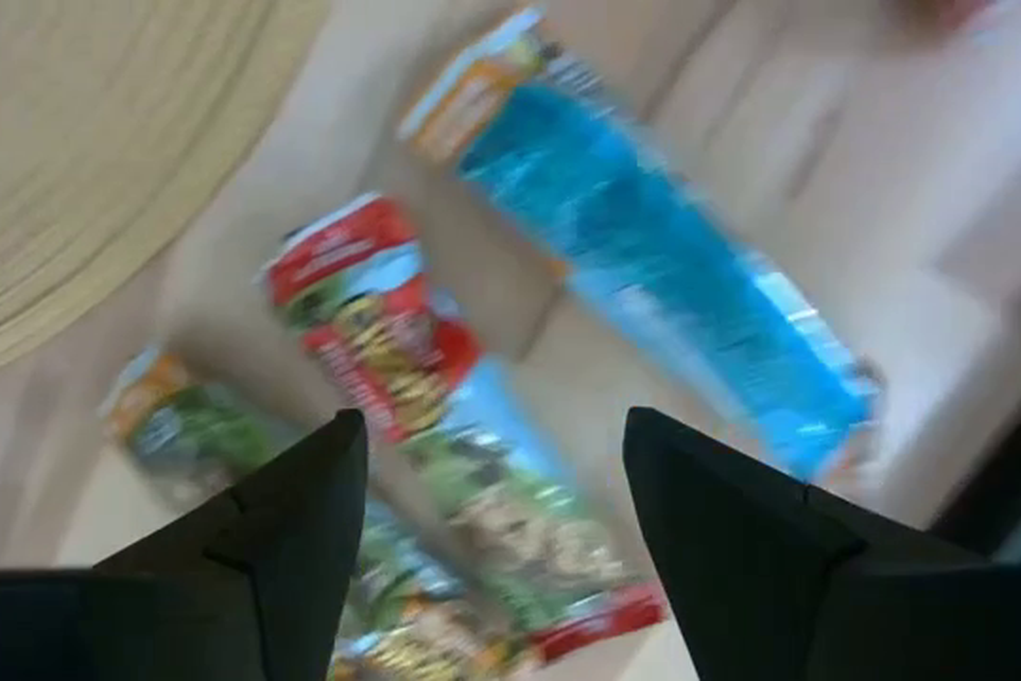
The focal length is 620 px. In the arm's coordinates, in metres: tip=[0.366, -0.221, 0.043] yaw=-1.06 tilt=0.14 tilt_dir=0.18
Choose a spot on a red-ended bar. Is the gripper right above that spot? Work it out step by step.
Red-ended bar: pixel (401, 381)
Where the gripper would land: (491, 387)
Gap right in the picture ~ -0.020 m
Gap up in the picture ~ 0.003 m
Picture right, in the arm's axes = (cos(yaw), sin(yaw)) = (cos(-1.06), sin(-1.06)) = (0.489, -0.872)
Picture up, in the arm's axes = (-sin(yaw), cos(yaw)) = (0.872, 0.489)
Move = gap right * picture right + gap up * picture up = -0.020 * (0.489, -0.872) + 0.003 * (0.872, 0.489) = (-0.007, 0.019) m
Goal = tip + move = (0.366, -0.221) + (-0.007, 0.019) = (0.359, -0.202) m
Distance to move = sqrt((-0.007)**2 + 0.019**2) = 0.02025 m
Lined up (within 0.02 m)? 0.02025 >= 0.02, so no
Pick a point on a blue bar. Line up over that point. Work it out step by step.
Blue bar: pixel (664, 313)
Where the gripper would land: (491, 387)
Gap right in the picture ~ 0.036 m
Gap up in the picture ~ 0.018 m
Picture right, in the arm's axes = (cos(yaw), sin(yaw)) = (cos(-1.06), sin(-1.06)) = (0.489, -0.872)
Picture up, in the arm's axes = (-sin(yaw), cos(yaw)) = (0.872, 0.489)
Move = gap right * picture right + gap up * picture up = 0.036 * (0.489, -0.872) + 0.018 * (0.872, 0.489) = (0.033, -0.023) m
Goal = tip + move = (0.366, -0.221) + (0.033, -0.023) = (0.399, -0.244) m
Distance to move = sqrt(0.033**2 + (-0.023)**2) = 0.040 m
Lined up already (within 0.02 m)? 0.040 >= 0.02, so no
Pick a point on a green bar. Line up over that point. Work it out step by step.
Green bar: pixel (201, 436)
Where the gripper would land: (491, 387)
Gap right in the picture ~ -0.064 m
Gap up in the picture ~ -0.009 m
Picture right, in the arm's axes = (cos(yaw), sin(yaw)) = (cos(-1.06), sin(-1.06)) = (0.489, -0.872)
Picture up, in the arm's axes = (-sin(yaw), cos(yaw)) = (0.872, 0.489)
Move = gap right * picture right + gap up * picture up = -0.064 * (0.489, -0.872) + (-0.009) * (0.872, 0.489) = (-0.039, 0.051) m
Goal = tip + move = (0.366, -0.221) + (-0.039, 0.051) = (0.327, -0.170) m
Distance to move = sqrt((-0.039)**2 + 0.051**2) = 0.064 m
Lined up already (within 0.02 m)? 0.064 >= 0.02, so no
